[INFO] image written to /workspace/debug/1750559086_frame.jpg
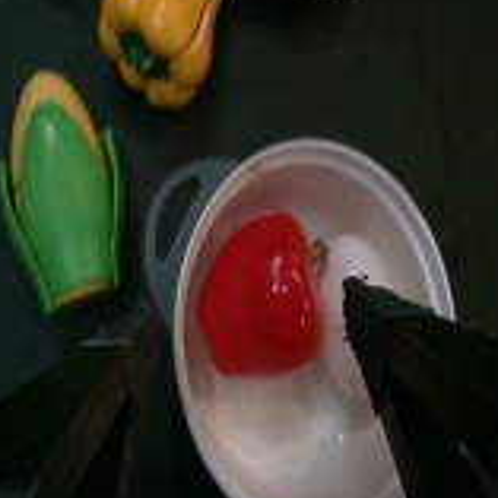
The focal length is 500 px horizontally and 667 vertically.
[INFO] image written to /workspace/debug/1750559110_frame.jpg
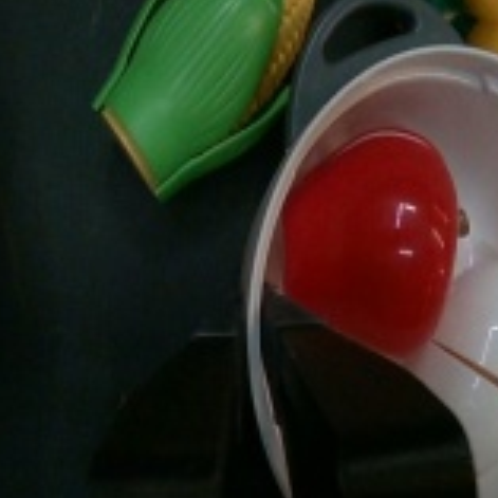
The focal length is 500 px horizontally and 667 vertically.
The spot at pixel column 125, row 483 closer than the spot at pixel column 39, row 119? Yes.
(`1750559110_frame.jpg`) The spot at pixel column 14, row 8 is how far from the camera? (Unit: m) About 0.154m.
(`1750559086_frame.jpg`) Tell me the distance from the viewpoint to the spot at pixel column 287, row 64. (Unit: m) Around 0.226m.
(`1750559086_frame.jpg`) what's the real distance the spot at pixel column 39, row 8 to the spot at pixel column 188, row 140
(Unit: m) Around 0.075m, point to point.
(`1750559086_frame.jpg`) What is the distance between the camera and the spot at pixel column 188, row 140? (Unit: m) About 0.212m from the camera.
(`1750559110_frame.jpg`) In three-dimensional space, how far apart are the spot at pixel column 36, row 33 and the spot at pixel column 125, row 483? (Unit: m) I'd say 0.124m.
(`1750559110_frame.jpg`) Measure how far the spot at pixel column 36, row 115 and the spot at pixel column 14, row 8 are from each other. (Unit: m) Approximately 0.026m.
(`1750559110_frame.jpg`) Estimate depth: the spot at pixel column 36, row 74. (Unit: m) Roughly 0.155m.
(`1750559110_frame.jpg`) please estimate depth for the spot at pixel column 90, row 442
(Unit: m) 0.161m from the camera.
